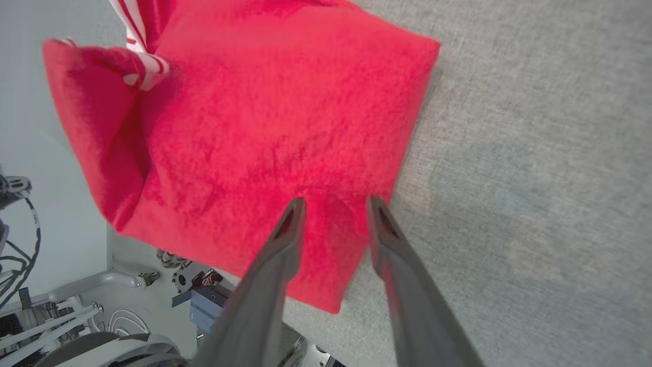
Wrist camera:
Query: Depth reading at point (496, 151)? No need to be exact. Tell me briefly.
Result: In camera coordinates, point (496, 151) has a depth of 10 centimetres.
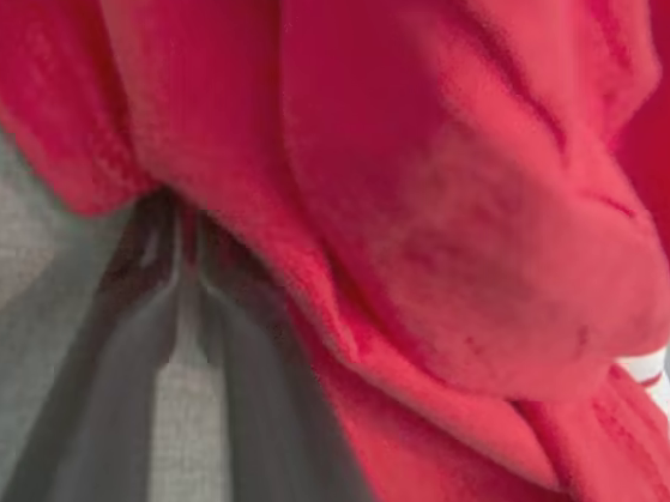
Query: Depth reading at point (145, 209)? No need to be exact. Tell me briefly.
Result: In camera coordinates, point (145, 209) has a depth of 9 centimetres.
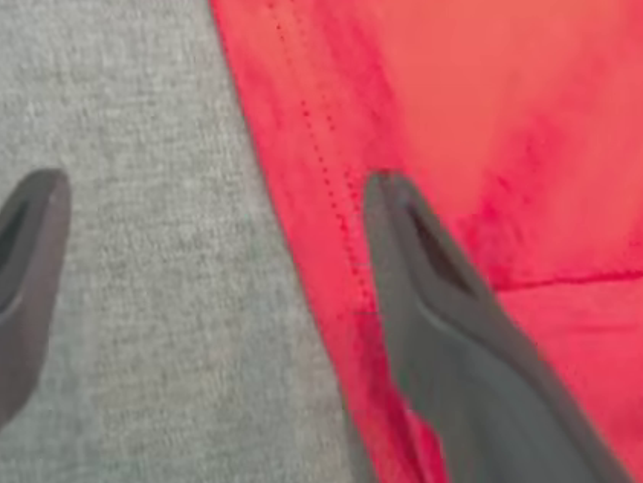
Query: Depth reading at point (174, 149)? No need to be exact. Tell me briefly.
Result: In camera coordinates, point (174, 149) has a depth of 14 centimetres.
